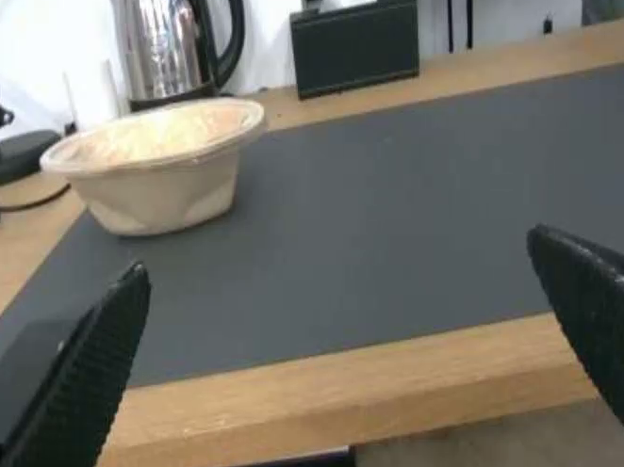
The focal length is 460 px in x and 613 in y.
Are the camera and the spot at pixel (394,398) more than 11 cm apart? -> yes
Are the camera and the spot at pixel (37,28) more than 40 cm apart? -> yes
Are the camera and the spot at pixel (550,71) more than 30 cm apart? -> yes
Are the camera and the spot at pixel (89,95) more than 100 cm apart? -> no
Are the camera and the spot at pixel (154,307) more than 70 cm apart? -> no
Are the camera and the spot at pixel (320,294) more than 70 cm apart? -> no
